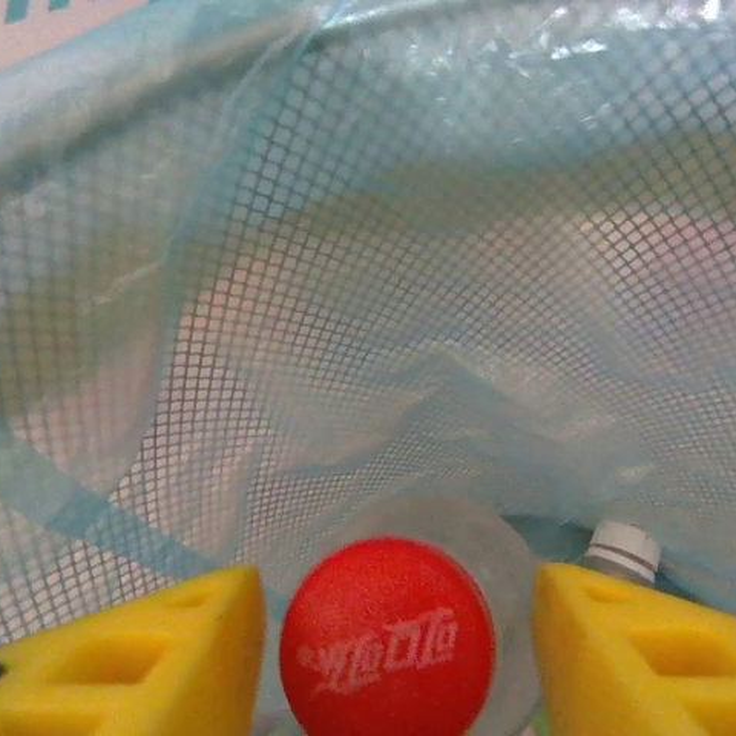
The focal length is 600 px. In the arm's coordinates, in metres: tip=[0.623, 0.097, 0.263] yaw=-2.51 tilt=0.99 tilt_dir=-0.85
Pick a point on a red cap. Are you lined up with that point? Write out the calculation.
Red cap: pixel (388, 640)
Where the gripper would land if it went straight down: (396, 597)
Error right in the picture ~ 0.000 m
Error up in the picture ~ -0.007 m
Picture right, in the arm's axes = (cos(yaw), sin(yaw)) = (cos(-2.51), sin(-2.51)) = (-0.807, -0.590)
Picture up, in the arm's axes = (-sin(yaw), cos(yaw)) = (0.590, -0.807)
Move = error right * picture right + error up * picture up = 0.000 * (-0.807, -0.590) + (-0.007) * (0.590, -0.807) = (-0.004, 0.006) m
Goal = tip + move = (0.623, 0.097) + (-0.004, 0.006) = (0.619, 0.103) m
Length of the move = sqrt((-0.004)**2 + 0.006**2) = 0.007 m
Lined up (within 0.02 m)? 0.007 < 0.02, so yes
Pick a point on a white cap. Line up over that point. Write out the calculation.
White cap: pixel (620, 549)
Where the gripper would land if it went straight down: (396, 597)
Error right in the picture ~ 0.076 m
Error up in the picture ~ 0.048 m
Picture right, in the arm's axes = (cos(yaw), sin(yaw)) = (cos(-2.51), sin(-2.51)) = (-0.807, -0.590)
Picture up, in the arm's axes = (-sin(yaw), cos(yaw)) = (0.590, -0.807)
Move = error right * picture right + error up * picture up = 0.076 * (-0.807, -0.590) + 0.048 * (0.590, -0.807) = (-0.033, -0.084) m
Goal = tip + move = (0.623, 0.097) + (-0.033, -0.084) = (0.590, 0.013) m
Length of the move = sqrt((-0.033)**2 + (-0.084)**2) = 0.090 m
Lined up already (within 0.02 m)? 0.090 >= 0.02, so no
